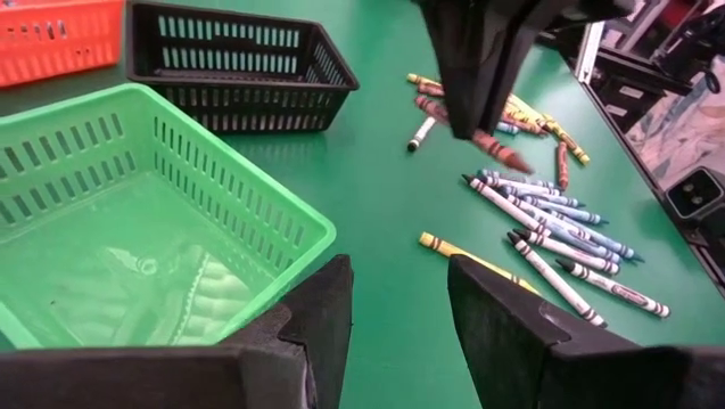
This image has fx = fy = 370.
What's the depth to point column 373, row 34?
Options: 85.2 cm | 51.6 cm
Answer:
51.6 cm
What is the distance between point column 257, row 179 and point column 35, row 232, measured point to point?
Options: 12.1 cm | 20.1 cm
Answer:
12.1 cm
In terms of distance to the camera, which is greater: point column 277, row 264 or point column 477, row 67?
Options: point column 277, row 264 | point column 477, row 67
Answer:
point column 277, row 264
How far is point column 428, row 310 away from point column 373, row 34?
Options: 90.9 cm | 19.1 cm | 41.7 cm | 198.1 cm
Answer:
41.7 cm
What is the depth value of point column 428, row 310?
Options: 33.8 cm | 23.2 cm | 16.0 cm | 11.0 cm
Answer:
23.2 cm
